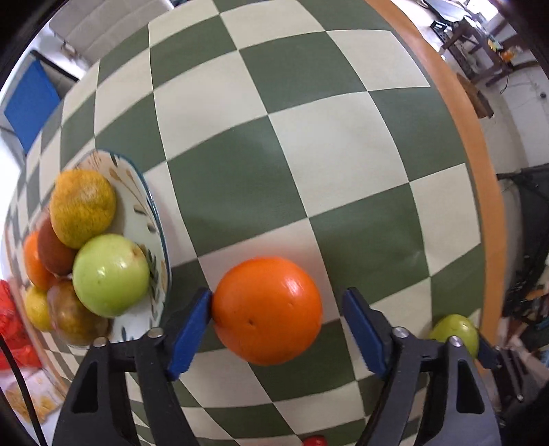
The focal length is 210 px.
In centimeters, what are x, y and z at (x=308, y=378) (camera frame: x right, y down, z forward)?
(2.7, 12.3, 14.6)

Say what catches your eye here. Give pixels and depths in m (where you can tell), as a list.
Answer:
- orange [268, 310]: 0.098 m
- yellow-green citrus [82, 207]
- plate [156, 219]: 0.115 m
- green apple [109, 274]: 0.094 m
- green-and-cream checked tablecloth [308, 143]: 0.128 m

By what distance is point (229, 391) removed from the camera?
0.498 ft

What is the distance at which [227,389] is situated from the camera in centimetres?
15.2

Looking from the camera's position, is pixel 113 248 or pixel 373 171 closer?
pixel 113 248

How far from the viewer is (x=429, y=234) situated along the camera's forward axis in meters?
0.130

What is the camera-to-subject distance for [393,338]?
0.068 meters

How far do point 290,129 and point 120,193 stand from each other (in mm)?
133

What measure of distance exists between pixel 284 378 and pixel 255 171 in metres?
0.164

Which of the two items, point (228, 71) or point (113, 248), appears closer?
point (113, 248)

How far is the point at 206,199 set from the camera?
13.5cm

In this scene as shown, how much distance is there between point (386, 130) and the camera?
0.406 feet

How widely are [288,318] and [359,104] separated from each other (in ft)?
0.484

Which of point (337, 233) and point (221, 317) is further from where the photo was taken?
point (337, 233)

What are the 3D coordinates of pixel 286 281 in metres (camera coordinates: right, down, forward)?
(0.005, 0.024, 0.103)

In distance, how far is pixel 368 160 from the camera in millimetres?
127

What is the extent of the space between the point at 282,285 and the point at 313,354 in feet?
0.277

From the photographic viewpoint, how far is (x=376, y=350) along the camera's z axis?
0.220 ft
